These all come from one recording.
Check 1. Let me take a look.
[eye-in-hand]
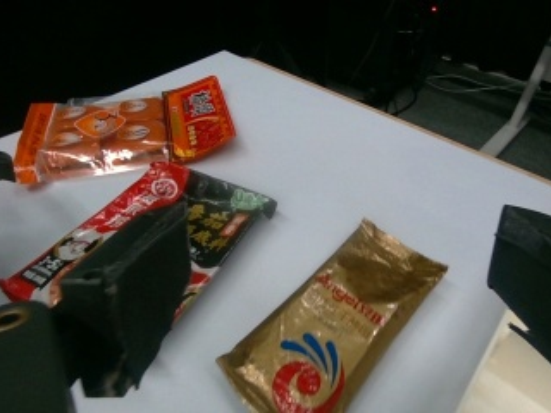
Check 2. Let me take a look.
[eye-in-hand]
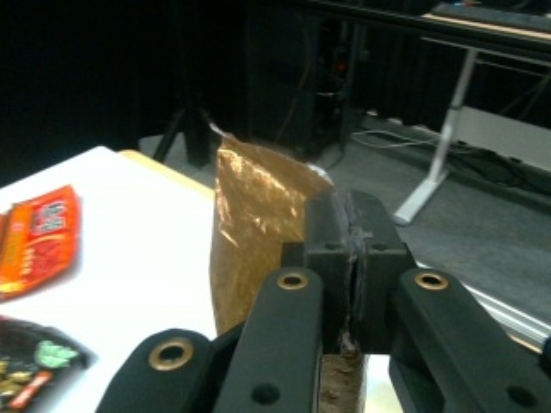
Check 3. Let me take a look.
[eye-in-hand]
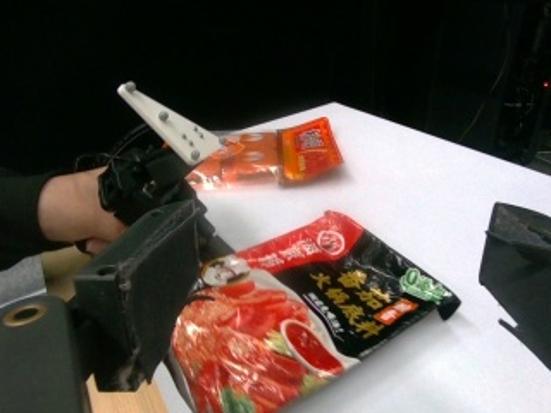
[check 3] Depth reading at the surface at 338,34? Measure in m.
1.475
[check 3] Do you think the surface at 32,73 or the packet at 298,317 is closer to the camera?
packet at 298,317
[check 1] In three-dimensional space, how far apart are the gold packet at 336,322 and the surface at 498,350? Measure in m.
0.118
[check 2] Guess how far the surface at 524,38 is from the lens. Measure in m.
0.806
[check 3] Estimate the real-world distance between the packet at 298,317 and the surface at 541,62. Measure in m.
2.023
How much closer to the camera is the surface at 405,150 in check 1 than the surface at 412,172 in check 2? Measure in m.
1.332
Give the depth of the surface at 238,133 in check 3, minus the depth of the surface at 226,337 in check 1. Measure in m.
0.300
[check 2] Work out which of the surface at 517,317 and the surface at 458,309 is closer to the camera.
surface at 458,309
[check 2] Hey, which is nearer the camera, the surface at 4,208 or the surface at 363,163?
surface at 4,208
